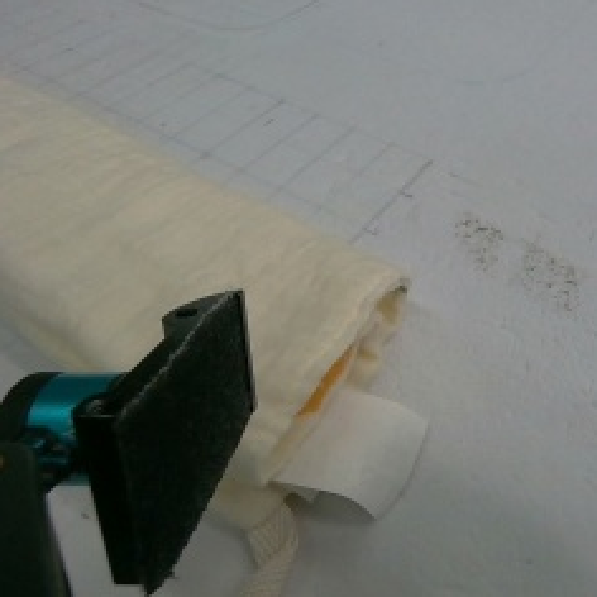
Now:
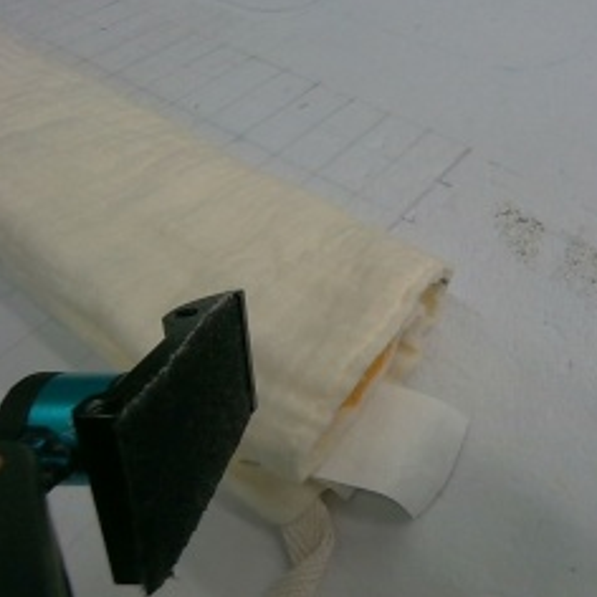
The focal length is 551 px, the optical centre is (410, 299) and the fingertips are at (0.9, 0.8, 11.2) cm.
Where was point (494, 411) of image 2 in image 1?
[454, 413]
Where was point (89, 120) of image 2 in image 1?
[57, 140]
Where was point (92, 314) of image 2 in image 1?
[58, 330]
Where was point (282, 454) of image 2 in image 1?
[242, 459]
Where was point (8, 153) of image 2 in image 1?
out of view
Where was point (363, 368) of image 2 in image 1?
[320, 375]
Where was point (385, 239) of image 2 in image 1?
[345, 250]
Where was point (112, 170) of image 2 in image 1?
[80, 189]
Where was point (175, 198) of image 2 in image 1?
[142, 216]
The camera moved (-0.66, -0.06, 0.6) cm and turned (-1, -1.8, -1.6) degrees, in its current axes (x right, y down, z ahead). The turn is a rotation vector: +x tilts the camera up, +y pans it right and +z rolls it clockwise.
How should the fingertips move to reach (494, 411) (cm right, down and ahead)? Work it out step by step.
In image 1: (454, 413)
Lens distortion: small
Without the rotation = (454, 413) rotated by (1, 1.8, 1.6) degrees = (468, 405)
Disparity in x = 468 − 494 = -26 px
Pixels from centre = 468 − 410 = 58 px
Depth = (focal length × move right − pixels from centre × move ahead) / disparity = (551 × (-0.66) − 58 × 0.6) / (-26) = (-363.66 − 34.8) / (-26) = -398.46 / (-26) = 15.3 cm
Right of the camera = (x − centre x) × depth / focal length = (494 − 410) × 15.3 / 551 = 2.3 cm
Down from the camera = (y − centre y) × depth / focal length = (411 − 299) × 15.3 / 551 = 3.1 cm
From the fingertips = (right, down, depth) − fingertips = (2.3, 3.1, 15.3) − (0.9, 0.8, 11.2) = (1.4, 2.3, 4.1) cm
Would closing now pinch that exact spot? no
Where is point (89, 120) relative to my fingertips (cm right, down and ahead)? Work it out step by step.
In image 1: (57, 140)
Lens distortion: small
Without the rotation = (57, 140) rotated by (1, 1.8, 1.6) degrees = (84, 123)
Disparity in x = 84 − 89 = -5 px, too small to triangulate
Depth by eye ≈ 19.1 cm
Right of the camera = (x − centre x) × depth / focal length = (89 − 410) × 19.1 / 551 = -11.1 cm
Down from the camera = (y − centre y) × depth / focal length = (120 − 299) × 19.1 / 551 = -6.2 cm
From the fingertips = (right, down, depth) − fingertips = (-11.1, -6.2, 19.1) − (0.9, 0.8, 11.2) = (-12.0, -7.0, 7.9) cm
Would closing now pinch that exact spot? no
